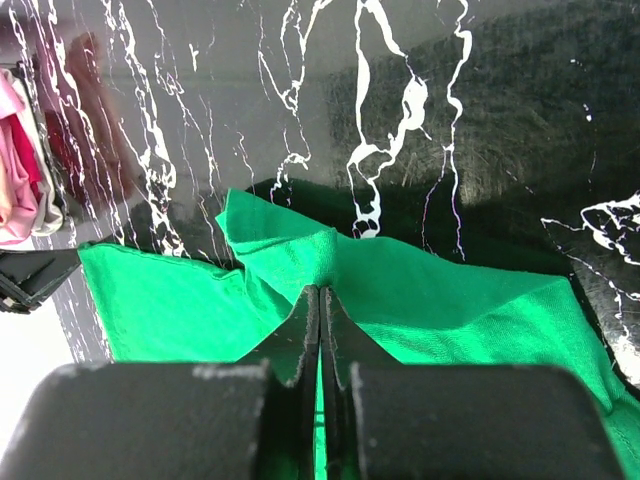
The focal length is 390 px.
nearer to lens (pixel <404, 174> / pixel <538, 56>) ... pixel <538, 56>
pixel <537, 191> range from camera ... 144 mm
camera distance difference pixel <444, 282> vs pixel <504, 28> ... 32 mm
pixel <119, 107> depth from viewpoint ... 332 mm
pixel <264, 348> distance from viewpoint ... 88 mm
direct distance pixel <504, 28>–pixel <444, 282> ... 98 mm
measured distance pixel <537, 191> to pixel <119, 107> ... 331 mm
